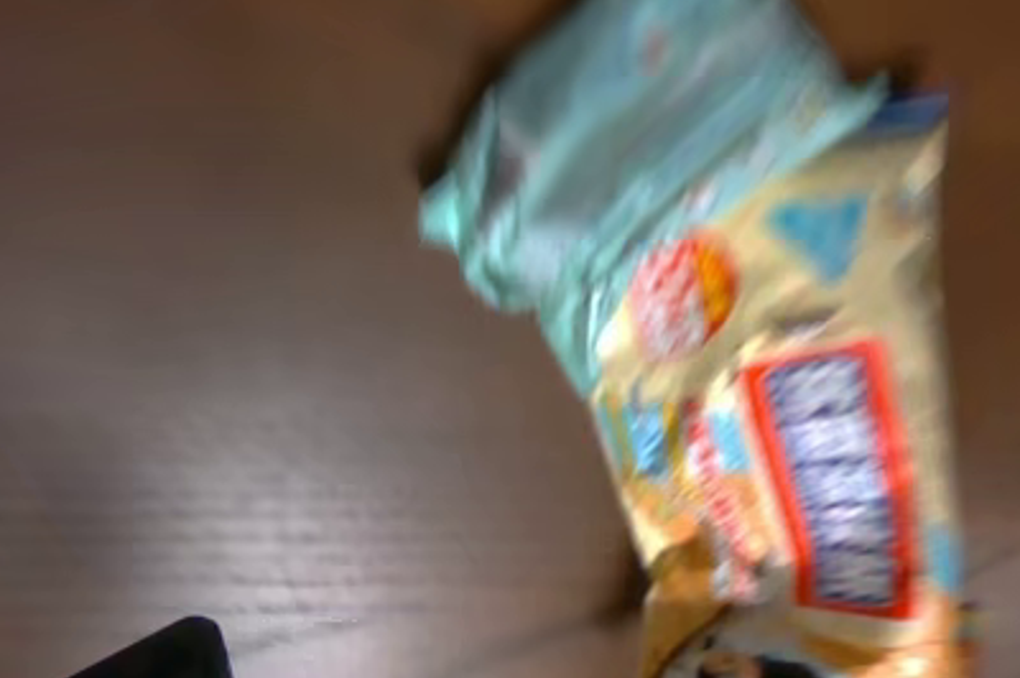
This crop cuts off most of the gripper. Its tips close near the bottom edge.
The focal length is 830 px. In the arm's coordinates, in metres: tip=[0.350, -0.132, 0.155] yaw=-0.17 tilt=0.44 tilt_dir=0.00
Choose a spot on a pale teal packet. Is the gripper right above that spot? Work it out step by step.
Pale teal packet: at (677, 95)
Spot straight below the gripper: (378, 290)
Gap right in the picture: about 0.074 m
Gap up in the picture: about 0.054 m
Picture right, in the arm's axes = (cos(yaw), sin(yaw)) = (cos(-0.17), sin(-0.17)) = (0.986, -0.169)
Picture up, in the arm's axes = (-sin(yaw), cos(yaw)) = (0.169, 0.986)
Move = gap right * picture right + gap up * picture up = 0.074 * (0.986, -0.169) + 0.054 * (0.169, 0.986) = (0.082, 0.041) m
Goal = tip + move = (0.350, -0.132) + (0.082, 0.041) = (0.432, -0.091) m
Distance to move = sqrt(0.082^2 + 0.041^2) = 0.092 m
Lined up (within 0.02 m)? 0.092 >= 0.02, so no
